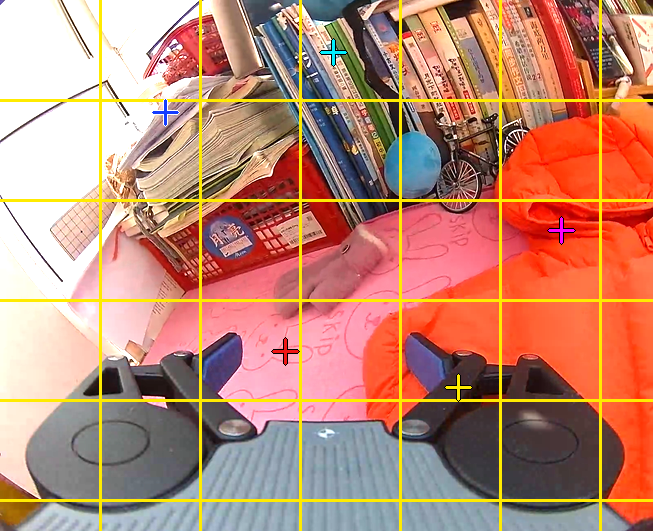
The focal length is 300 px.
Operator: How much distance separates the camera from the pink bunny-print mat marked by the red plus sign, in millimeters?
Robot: 298
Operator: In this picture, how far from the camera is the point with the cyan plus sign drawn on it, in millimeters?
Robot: 280
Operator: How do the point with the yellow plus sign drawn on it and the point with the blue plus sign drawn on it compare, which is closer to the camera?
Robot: point with the yellow plus sign drawn on it
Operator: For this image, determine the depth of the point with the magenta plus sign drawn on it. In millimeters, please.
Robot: 184
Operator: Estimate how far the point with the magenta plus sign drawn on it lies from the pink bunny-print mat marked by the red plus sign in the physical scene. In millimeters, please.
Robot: 277
